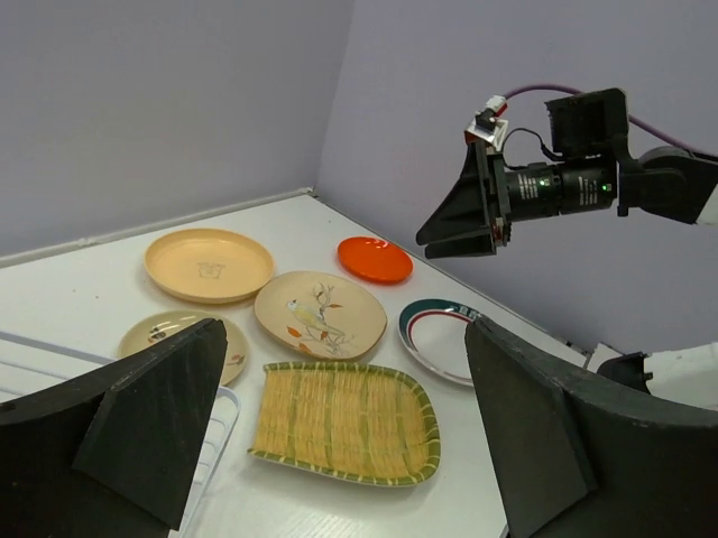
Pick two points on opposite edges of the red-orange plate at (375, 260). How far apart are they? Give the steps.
True size ≈ 14.9 cm
Edges: (338, 250), (412, 269)
Size in the image = √((412 - 338)² + (269 - 250)²) = 76 px
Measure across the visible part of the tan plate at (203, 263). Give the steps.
True size ≈ 19.7 cm
Edges: (145, 266), (273, 266)
Size in the image = 273 - 145 = 128 px
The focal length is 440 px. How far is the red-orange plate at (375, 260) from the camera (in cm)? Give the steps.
Depth = focal length · true size / size in the image = 440 · 14.9 / 76 = 86.3 cm
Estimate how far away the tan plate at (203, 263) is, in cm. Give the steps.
Depth = focal length · true size / size in the image = 440 · 19.7 / 128 = 67.7 cm
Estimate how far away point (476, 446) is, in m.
0.55
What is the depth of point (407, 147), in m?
0.93
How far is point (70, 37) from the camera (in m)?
0.56
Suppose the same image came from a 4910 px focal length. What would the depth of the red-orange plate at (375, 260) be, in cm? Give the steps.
Depth = focal length · true size / size in the image = 4910 · 14.9 / 76 = 962.6 cm
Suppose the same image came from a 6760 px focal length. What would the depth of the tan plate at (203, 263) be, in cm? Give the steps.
Depth = focal length · true size / size in the image = 6760 · 19.7 / 128 = 1040.4 cm
